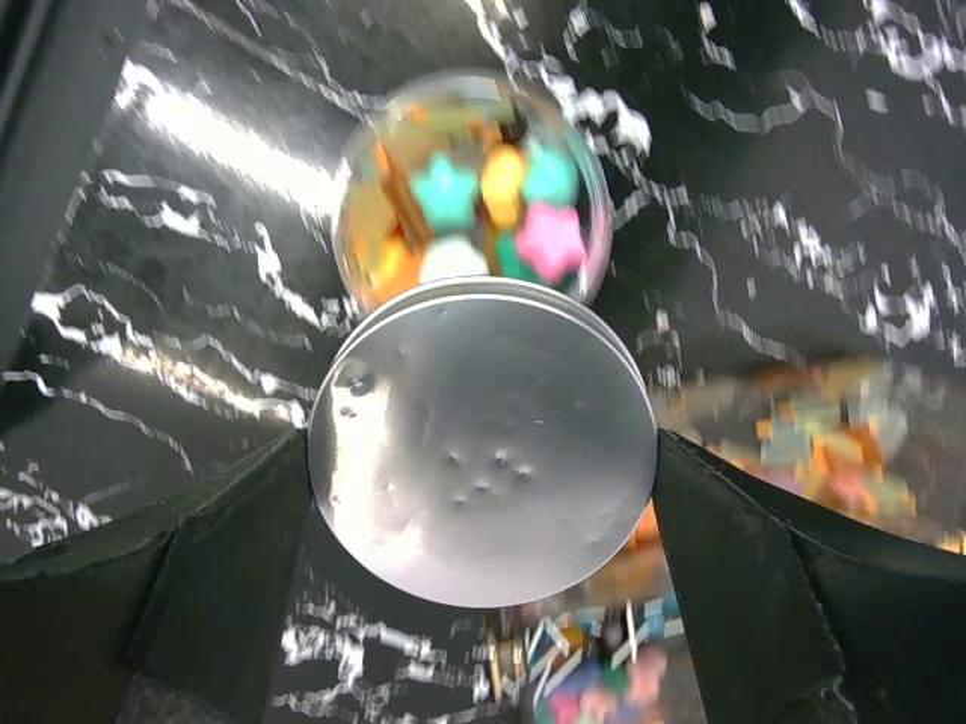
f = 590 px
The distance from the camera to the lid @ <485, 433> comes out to 137mm.
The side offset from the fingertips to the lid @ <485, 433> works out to 1mm right.
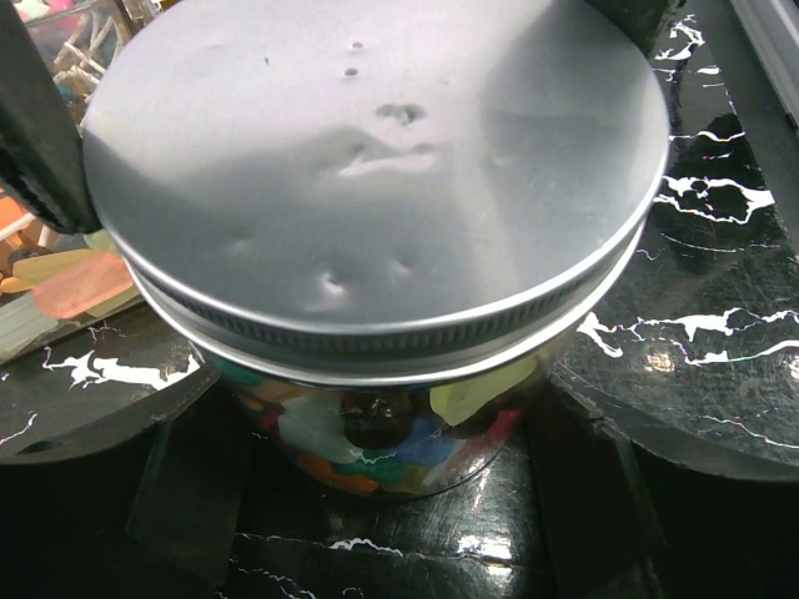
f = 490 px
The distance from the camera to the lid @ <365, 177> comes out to 61mm.
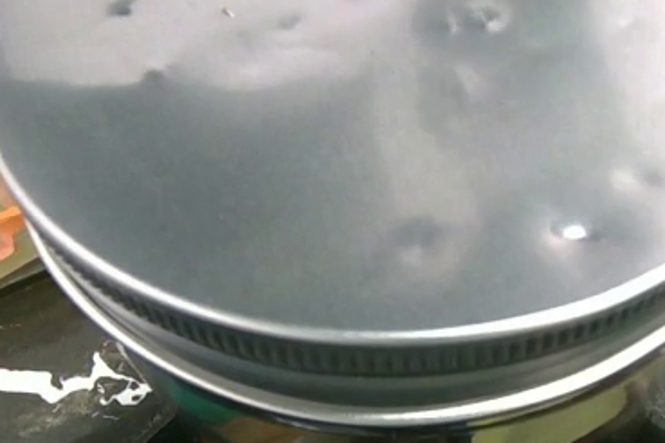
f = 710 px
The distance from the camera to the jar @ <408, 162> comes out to 59mm.
